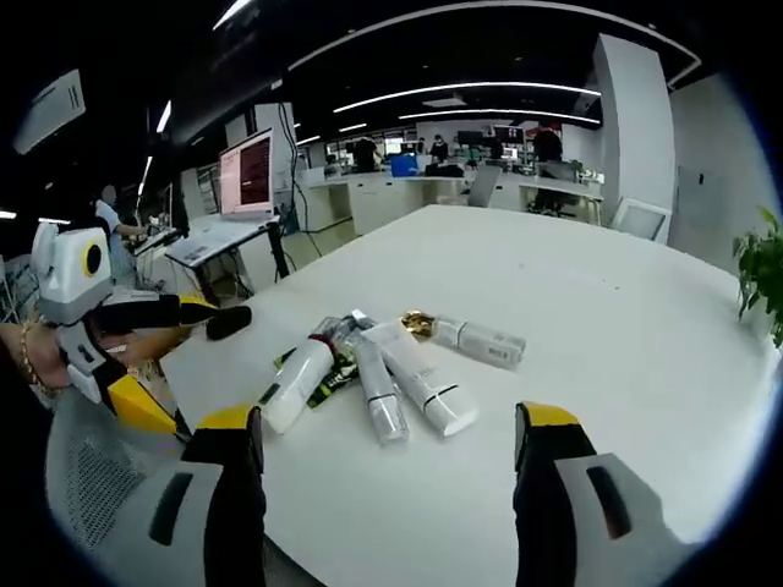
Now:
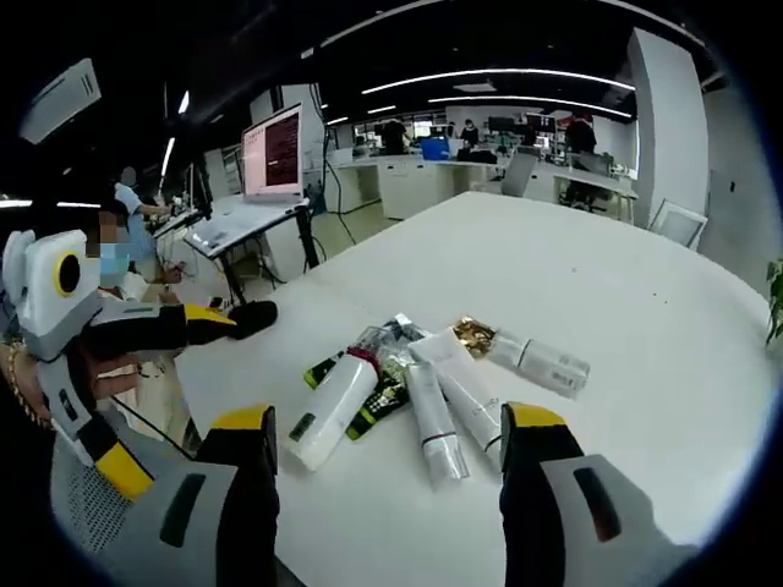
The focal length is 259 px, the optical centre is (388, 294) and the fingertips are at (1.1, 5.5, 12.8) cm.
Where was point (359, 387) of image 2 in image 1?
[317, 364]
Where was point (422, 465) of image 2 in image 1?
[370, 425]
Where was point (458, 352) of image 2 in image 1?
[403, 336]
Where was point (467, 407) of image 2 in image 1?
[407, 376]
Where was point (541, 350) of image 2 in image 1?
[477, 330]
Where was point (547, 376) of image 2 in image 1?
[484, 352]
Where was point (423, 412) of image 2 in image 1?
[367, 380]
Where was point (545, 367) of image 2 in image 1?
[480, 344]
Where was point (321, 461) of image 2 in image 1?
[287, 425]
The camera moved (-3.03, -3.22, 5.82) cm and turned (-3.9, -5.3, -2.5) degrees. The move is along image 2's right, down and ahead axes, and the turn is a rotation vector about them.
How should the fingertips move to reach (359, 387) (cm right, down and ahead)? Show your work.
Match in image 1: (317, 364)
Lens distortion: small
Corrected for the turn = (317, 364) rotated by (3.9, 5.3, 2.5) degrees = (341, 342)
Disparity in y = 342 - 387 = -45 px
Pixels from centre = 342 - 294 = 48 px
Depth = (focal length * move down - pixels from centre * move ahead) / disparity = (259 * (-3.22) - 48 * 5.82) / (-45) = (-833.98 - 279.36) / (-45) = -1113.34 / (-45) = 24.7 cm
Right of the camera ≈ -2.9 cm
Down from the camera ≈ 9.3 cm
Offset = (right, down, depth) - fingertips = (-2.9, 9.3, 24.7) - (1.1, 5.5, 12.8) = (-4.0, 3.8, 11.9) cm
Would closing now pinch that exact spot? no
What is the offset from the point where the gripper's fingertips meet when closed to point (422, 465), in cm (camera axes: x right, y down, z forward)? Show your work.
Match in image 1: (370, 425)
Lens distortion: too large to triangulate
Estimated depth ≈ 19.1 cm
Right of the camera ≈ 3.1 cm
Down from the camera ≈ 15.2 cm
Offset = (right, down, depth) - fingertips = (3.1, 15.2, 19.1) - (1.1, 5.5, 12.8) = (2.0, 9.7, 6.3) cm
Would closing now pinch that exact spot? no
